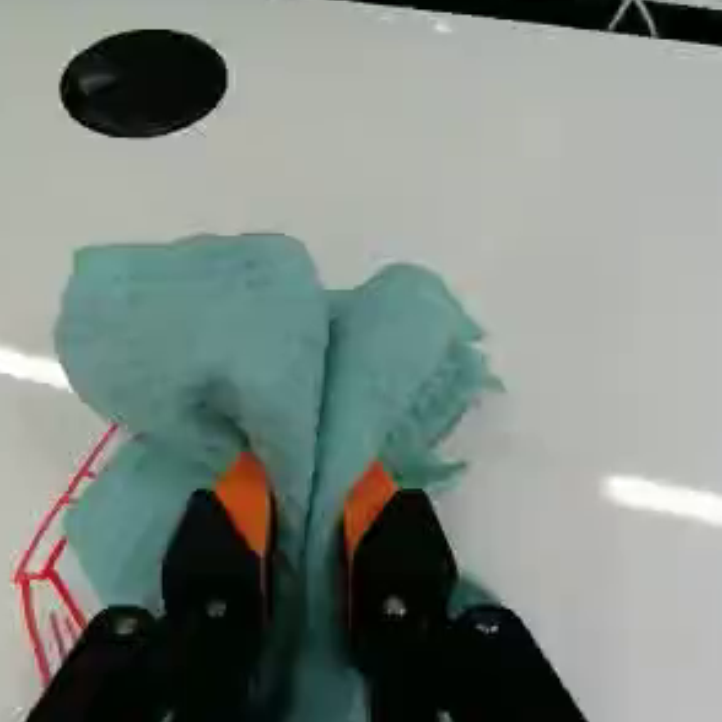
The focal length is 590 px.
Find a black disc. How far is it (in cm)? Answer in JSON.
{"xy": [146, 82], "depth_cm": 30.4}
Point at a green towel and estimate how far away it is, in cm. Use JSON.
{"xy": [212, 342], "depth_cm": 15.3}
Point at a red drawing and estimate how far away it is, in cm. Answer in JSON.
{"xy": [52, 617], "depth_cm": 17.7}
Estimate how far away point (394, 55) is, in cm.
32.0
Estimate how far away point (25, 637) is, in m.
0.174
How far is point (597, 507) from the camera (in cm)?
20.1
